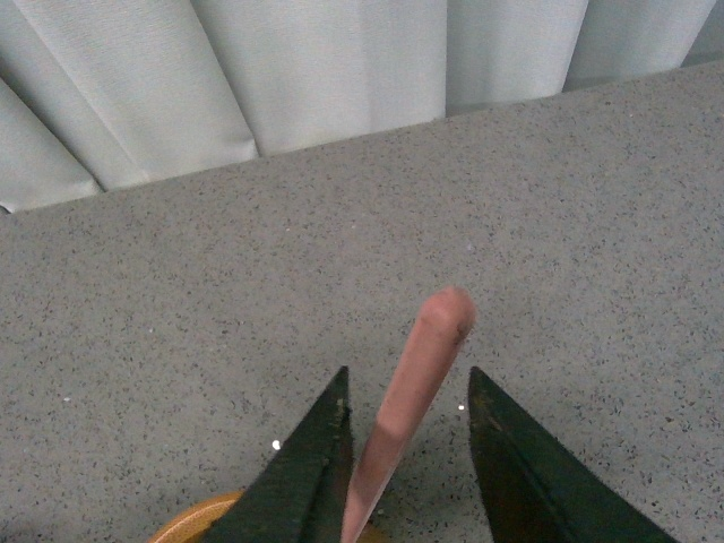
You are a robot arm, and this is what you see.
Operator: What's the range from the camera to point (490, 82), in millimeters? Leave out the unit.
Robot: 400
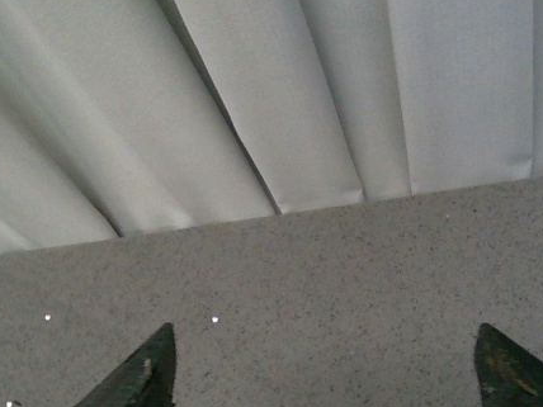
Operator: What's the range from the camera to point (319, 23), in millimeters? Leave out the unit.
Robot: 355
